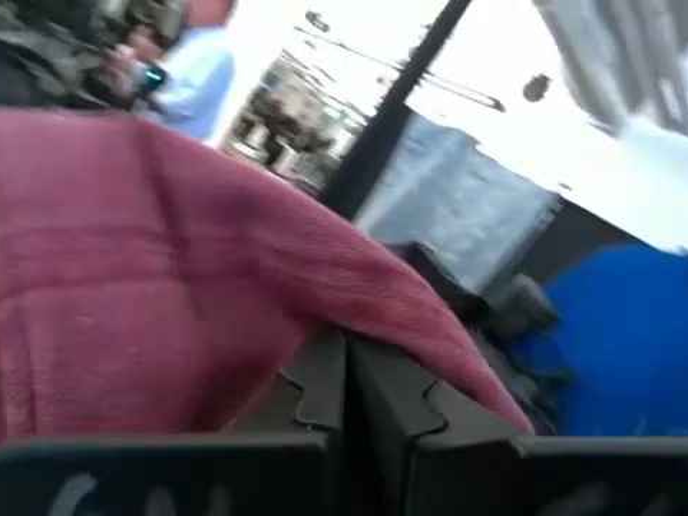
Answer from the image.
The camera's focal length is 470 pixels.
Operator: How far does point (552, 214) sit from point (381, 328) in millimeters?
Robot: About 2430 mm
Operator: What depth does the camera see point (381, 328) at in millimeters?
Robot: About 92 mm
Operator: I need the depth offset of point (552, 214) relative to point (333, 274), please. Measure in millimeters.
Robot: About 2205 mm
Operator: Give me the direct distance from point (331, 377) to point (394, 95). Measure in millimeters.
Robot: About 633 mm
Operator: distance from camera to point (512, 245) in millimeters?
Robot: About 2382 mm
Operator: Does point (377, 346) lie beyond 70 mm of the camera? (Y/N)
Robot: Y
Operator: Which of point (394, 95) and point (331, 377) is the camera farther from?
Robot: Point (394, 95)
